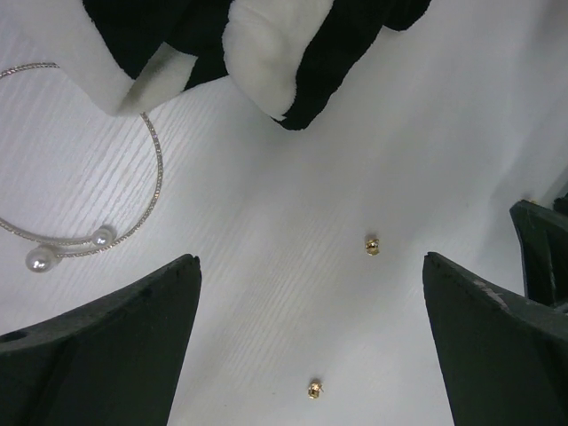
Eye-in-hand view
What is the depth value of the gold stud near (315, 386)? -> 29.8cm
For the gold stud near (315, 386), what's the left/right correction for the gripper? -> 0.2cm right
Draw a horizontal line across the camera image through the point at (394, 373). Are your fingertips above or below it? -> above
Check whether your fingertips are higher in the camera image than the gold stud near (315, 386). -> yes
